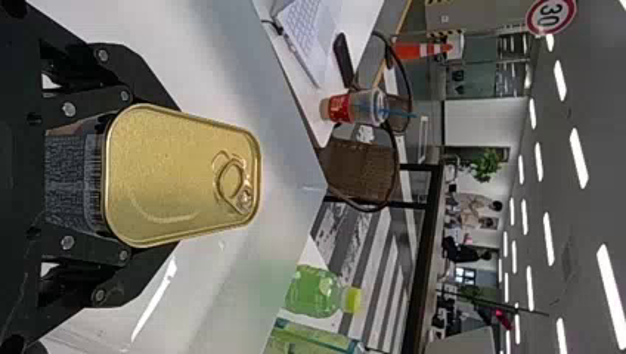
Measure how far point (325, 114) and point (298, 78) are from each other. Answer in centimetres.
I'd say 13 centimetres.
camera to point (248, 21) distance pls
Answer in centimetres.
31 centimetres, roughly.
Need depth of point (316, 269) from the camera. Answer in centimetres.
42 centimetres.
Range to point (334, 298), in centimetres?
About 39 centimetres from the camera.
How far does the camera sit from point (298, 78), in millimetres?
Depth: 770 millimetres.
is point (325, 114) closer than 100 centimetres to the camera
yes
